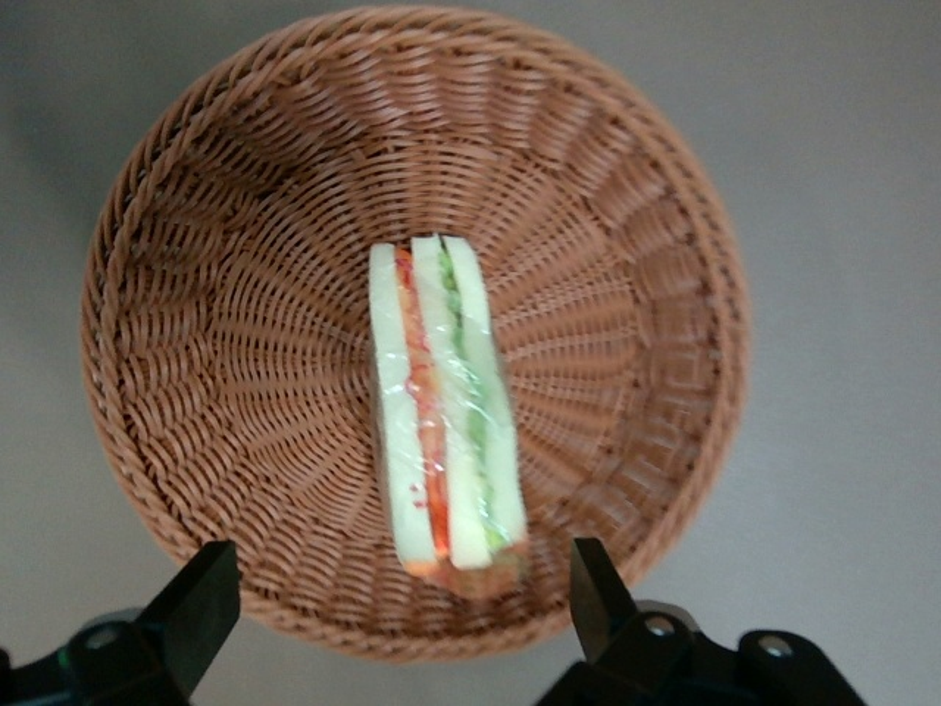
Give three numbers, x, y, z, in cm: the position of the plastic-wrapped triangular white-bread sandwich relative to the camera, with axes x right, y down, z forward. [-1.0, 2.4, 20.7]
